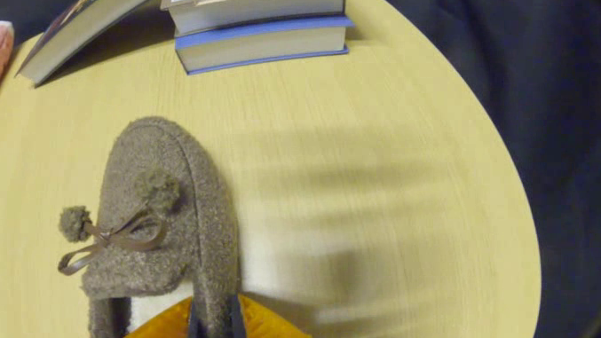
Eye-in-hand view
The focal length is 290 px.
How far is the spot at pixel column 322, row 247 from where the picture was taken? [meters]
The camera is 0.176 m from the spot at pixel column 322, row 247.
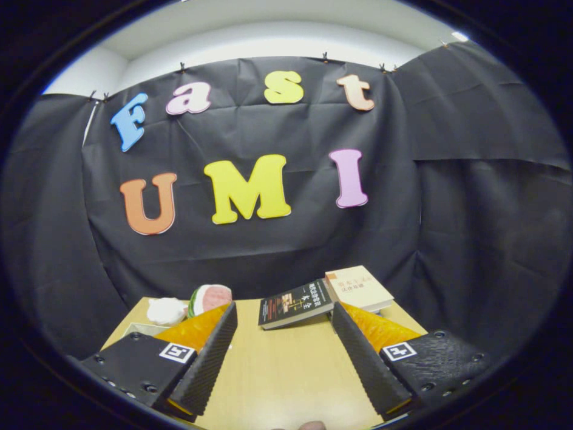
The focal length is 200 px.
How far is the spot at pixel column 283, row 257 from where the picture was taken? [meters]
The camera is 0.879 m from the spot at pixel column 283, row 257.
